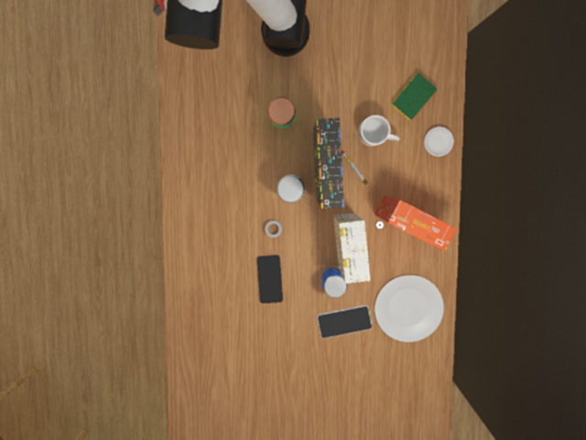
far object the surface at [408, 324] vs the box @ [328, 163] - The surface at [408, 324]
far object the surface at [142, 208] vs the bowl @ [439, 141] - The surface at [142, 208]
far object the can @ [281, 112] vs the surface at [516, 397] - The surface at [516, 397]
